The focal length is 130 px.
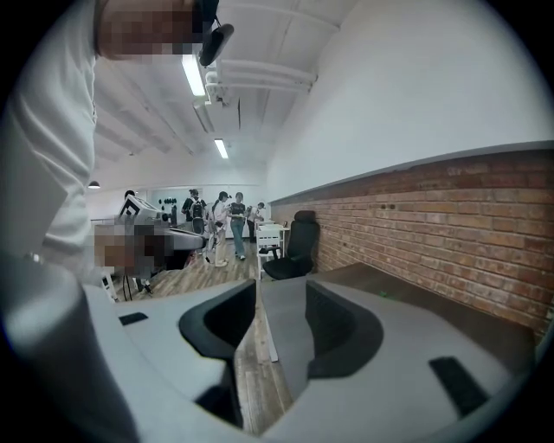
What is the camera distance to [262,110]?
2.267 metres

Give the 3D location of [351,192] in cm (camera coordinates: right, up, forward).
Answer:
(62.8, 22.1, 106.7)

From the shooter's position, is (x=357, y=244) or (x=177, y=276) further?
(x=177, y=276)

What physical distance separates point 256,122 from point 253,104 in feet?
1.846

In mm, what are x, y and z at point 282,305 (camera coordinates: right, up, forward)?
(11, -401, 524)

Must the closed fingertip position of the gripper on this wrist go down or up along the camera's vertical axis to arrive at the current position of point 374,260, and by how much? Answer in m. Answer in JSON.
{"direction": "down", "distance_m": 0.265}

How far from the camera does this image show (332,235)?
1.345 meters

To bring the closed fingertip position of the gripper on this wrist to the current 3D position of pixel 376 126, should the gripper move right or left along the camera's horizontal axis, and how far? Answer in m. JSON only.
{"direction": "right", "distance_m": 0.601}

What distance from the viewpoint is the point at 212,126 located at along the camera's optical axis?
6.979ft

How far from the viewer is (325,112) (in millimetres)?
1086

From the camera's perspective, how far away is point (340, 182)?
3.677ft

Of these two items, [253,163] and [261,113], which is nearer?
[261,113]

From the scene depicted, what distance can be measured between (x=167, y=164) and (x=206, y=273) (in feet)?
16.014

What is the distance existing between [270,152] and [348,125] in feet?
11.921

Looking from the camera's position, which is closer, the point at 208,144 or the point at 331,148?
the point at 331,148

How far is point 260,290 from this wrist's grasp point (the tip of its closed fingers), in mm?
646

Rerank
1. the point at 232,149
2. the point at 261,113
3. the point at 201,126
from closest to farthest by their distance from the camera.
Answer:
the point at 261,113, the point at 201,126, the point at 232,149

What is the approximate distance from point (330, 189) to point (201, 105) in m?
2.302

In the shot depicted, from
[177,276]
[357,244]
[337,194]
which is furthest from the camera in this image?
[177,276]

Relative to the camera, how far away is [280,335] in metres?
0.362

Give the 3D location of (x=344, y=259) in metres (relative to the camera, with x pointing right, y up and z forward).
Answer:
(0.621, -0.401, 1.146)

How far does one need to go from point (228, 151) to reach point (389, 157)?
4232 mm

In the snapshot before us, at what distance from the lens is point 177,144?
357.7cm

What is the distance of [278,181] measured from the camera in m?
3.115

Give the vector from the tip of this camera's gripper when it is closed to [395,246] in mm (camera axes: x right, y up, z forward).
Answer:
(743, -132, 560)

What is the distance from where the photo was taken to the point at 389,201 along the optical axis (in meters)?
0.706

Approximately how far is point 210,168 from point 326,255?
4966 millimetres
